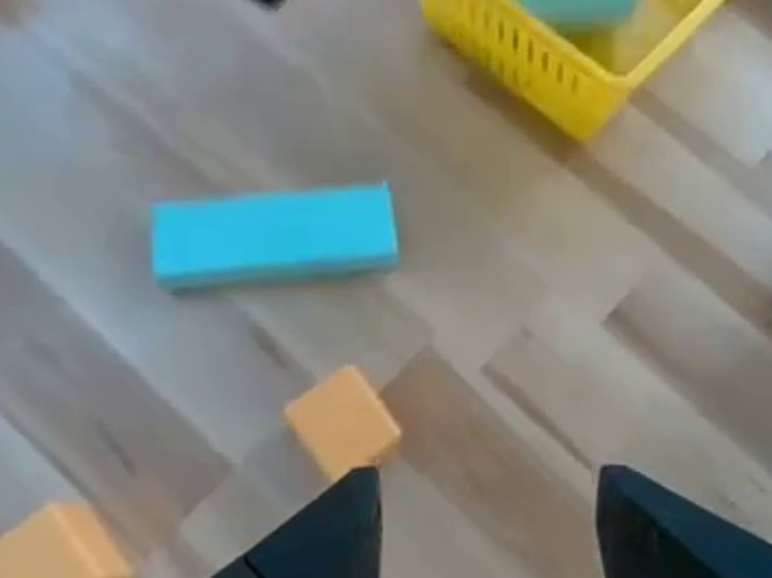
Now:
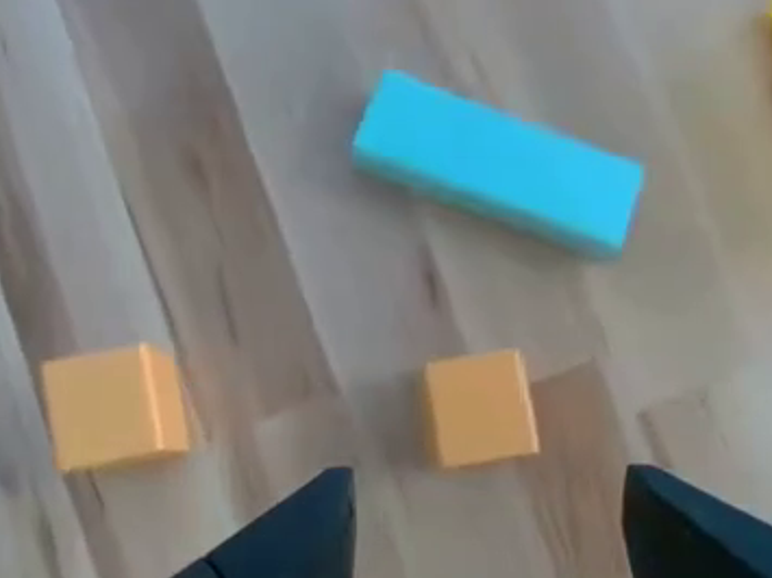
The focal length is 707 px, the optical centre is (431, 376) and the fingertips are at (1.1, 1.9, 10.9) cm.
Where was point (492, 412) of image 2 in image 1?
[354, 421]
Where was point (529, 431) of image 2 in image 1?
[387, 421]
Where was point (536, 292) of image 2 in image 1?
[354, 312]
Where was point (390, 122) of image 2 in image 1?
[175, 245]
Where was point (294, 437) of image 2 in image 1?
[217, 520]
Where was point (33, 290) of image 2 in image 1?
out of view
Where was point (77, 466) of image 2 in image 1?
out of view
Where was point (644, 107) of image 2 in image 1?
[371, 140]
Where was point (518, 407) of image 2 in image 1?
[371, 407]
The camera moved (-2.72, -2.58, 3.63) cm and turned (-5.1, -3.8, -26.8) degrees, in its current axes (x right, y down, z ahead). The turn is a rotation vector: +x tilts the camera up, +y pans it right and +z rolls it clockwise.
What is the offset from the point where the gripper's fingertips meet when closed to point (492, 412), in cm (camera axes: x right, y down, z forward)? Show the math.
In image 1: (354, 421)
Lens distortion: small
Corrected for the turn = (354, 421) rotated by (5.1, 3.8, 26.8) degrees = (402, 332)
Disparity in x = 402 - 492 = -90 px
Pixels from centre = 402 - 431 = -29 px
Depth = (focal length · move right - pixels from centre · move ahead) / disparity = (707 · (-2.72) - (-29) · 3.63) / (-90) = (-1923.04 - (-105.27)) / (-90) = -1817.77 / (-90) = 20.2 cm
Right of the camera = (x - centre x) · depth / focal length = (492 - 431) · 20.2 / 707 = 1.7 cm
Down from the camera = (y - centre y) · depth / focal length = (412 - 376) · 20.2 / 707 = 1.0 cm
From the fingertips = (right, down, depth) - fingertips = (1.7, 1.0, 20.2) - (1.1, 1.9, 10.9) = (0.6, -0.9, 9.3) cm
Between the fingers? no
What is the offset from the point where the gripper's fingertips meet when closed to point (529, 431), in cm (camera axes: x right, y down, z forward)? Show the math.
In image 1: (387, 421)
Lens distortion: small
Corrected for the turn = (387, 421) rotated by (5.1, 3.8, 26.8) degrees = (431, 346)
Disparity in x = 431 - 529 = -98 px
Pixels from centre = 431 - 431 = 0 px
Depth = (focal length · move right - pixels from centre · move ahead) / disparity = (707 · (-2.72) - 0 · 3.63) / (-98) = (-1923.04 - 0) / (-98) = -1923.04 / (-98) = 19.6 cm
Right of the camera = (x - centre x) · depth / focal length = (529 - 431) · 19.6 / 707 = 2.7 cm
Down from the camera = (y - centre y) · depth / focal length = (431 - 376) · 19.6 / 707 = 1.5 cm
From the fingertips = (right, down, depth) - fingertips = (2.7, 1.5, 19.6) - (1.1, 1.9, 10.9) = (1.6, -0.4, 8.7) cm
Between the fingers? no
